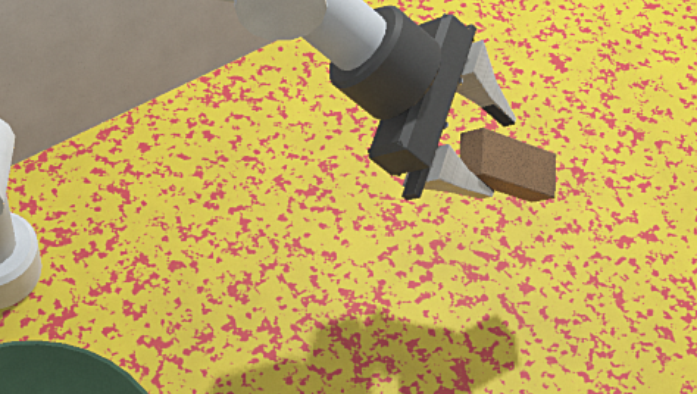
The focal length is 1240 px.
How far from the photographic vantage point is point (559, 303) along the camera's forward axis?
0.915m

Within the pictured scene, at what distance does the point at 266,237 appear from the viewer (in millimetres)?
934

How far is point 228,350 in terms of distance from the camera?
868 millimetres

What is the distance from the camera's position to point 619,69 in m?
1.077

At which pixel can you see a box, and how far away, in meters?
[509,165], 0.813 meters

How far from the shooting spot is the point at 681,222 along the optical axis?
38.30 inches
